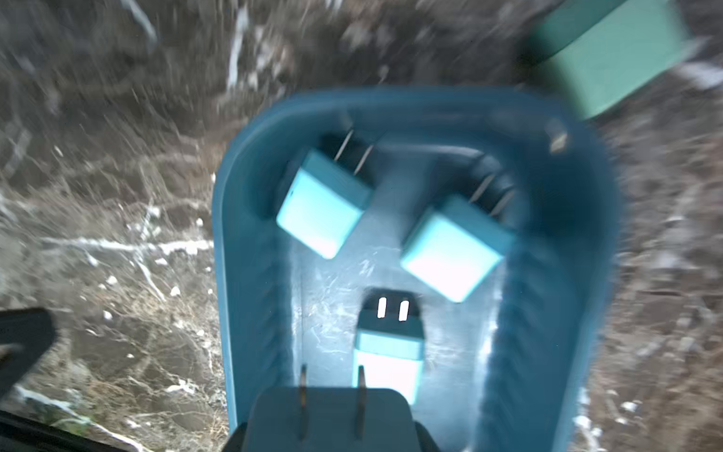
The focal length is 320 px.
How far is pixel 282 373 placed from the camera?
8.38 inches

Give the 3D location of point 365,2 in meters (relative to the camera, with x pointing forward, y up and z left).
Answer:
(0.180, 0.110, -0.001)

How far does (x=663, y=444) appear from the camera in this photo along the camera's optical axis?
0.212 meters

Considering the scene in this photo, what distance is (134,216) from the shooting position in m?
0.215

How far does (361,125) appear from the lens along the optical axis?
164 mm

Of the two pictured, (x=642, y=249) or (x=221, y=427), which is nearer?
(x=642, y=249)

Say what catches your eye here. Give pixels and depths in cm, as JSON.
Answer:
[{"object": "light blue plastic cube plug", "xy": [327, 436], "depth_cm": 6.9}, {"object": "dark teal oblong tray", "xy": [566, 308], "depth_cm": 14.7}, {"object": "mint green plug", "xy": [610, 41], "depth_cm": 15.2}]

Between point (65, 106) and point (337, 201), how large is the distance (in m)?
0.204

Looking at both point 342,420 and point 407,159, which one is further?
point 407,159

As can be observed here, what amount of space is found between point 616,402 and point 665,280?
0.251 feet

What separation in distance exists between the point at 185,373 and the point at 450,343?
0.206 m

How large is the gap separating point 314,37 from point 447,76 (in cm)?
7.6

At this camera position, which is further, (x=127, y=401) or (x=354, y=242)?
(x=127, y=401)

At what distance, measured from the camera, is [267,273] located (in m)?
0.186

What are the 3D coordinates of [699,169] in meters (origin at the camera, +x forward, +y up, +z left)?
(0.183, 0.025, -0.168)

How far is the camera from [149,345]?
235mm

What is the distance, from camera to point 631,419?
211 millimetres

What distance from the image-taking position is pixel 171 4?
0.187 meters
